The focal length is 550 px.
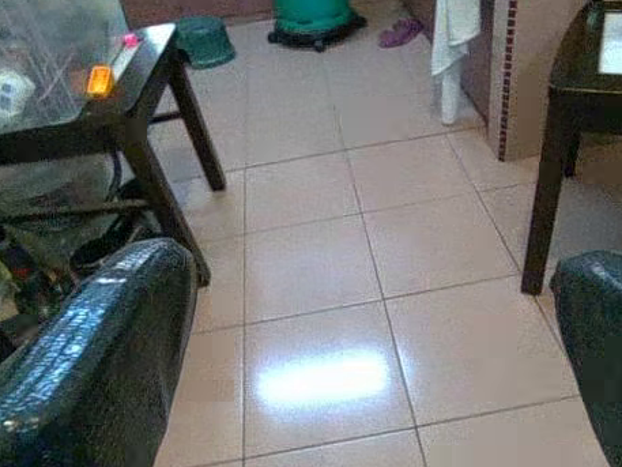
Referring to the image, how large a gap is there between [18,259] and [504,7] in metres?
1.10

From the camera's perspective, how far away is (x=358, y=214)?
1.29 m

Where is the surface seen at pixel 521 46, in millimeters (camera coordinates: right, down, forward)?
(454, -400, 1167)

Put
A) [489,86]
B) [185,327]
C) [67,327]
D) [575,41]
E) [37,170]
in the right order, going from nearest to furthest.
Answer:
1. [67,327]
2. [185,327]
3. [575,41]
4. [37,170]
5. [489,86]

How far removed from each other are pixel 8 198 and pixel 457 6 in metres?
1.04

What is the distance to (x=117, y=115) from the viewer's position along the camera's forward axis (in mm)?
928

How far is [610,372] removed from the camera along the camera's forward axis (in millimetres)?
81

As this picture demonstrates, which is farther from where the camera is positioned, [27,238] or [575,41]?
[27,238]

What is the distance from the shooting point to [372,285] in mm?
1119

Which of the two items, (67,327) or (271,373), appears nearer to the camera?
(67,327)

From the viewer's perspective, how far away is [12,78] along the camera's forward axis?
34.87 inches

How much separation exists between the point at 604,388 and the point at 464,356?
923mm

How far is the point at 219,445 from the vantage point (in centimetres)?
92.5

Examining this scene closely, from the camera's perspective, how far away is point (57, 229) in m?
1.19

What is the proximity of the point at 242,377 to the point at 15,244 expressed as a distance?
506mm

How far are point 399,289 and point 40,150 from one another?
2.276 ft

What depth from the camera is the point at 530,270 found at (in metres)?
0.99

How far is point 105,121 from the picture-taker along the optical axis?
933 mm

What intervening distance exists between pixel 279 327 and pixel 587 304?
3.332 ft

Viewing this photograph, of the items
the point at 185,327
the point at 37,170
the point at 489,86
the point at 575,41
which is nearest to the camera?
the point at 185,327

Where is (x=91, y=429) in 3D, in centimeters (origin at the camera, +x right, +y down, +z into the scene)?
(-2.5, 2.3, 6.5)

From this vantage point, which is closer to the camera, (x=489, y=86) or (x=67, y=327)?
(x=67, y=327)

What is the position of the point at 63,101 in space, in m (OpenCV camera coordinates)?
(-0.397, -0.213, 0.921)
